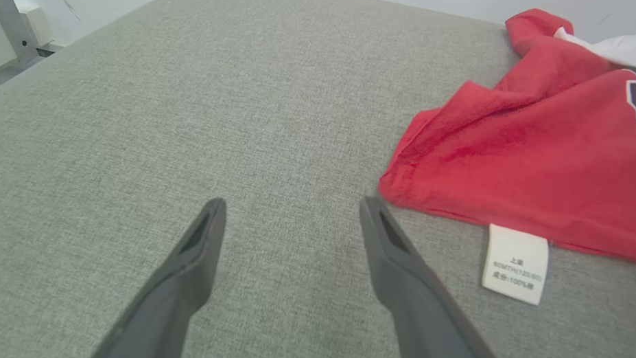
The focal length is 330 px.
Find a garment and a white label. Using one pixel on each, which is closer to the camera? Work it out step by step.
Garment: pixel (571, 155), depth ≈ 17.9 cm
White label: pixel (516, 269), depth ≈ 15.4 cm
Compare the depths: 15.4 < 17.9
Closer to the camera: white label
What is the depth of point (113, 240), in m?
0.162
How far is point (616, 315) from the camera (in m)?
0.145
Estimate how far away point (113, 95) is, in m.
0.226
